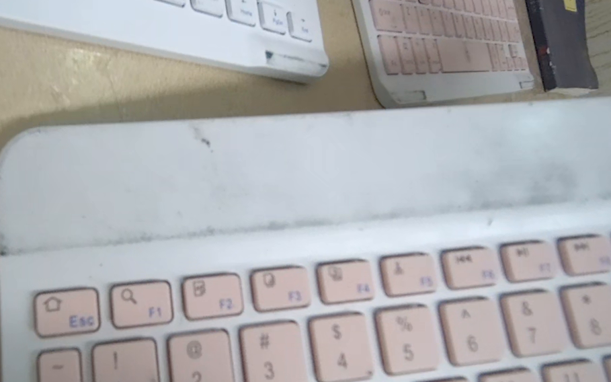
Operator: Camera-wise, pixel (523, 344) or pixel (51, 42), which is closer?
Robot: It's pixel (51, 42).
Operator: How far is pixel (51, 42) from pixel (106, 25)?
Robot: 0.015 m or so.
Operator: From this vantage point, how far off is pixel (452, 145)?
Robot: The camera is 0.138 m from pixel (452, 145).
Operator: Please estimate how far pixel (156, 192) lies from pixel (523, 344).
Robot: 0.095 m or so.
Operator: Is the distance from the camera to pixel (204, 103) greater than the distance to pixel (156, 192)?
Robot: Yes.
Operator: Compute the depth of pixel (106, 25) in camera coordinates.
Robot: Pixel (106, 25) sits about 0.112 m away.
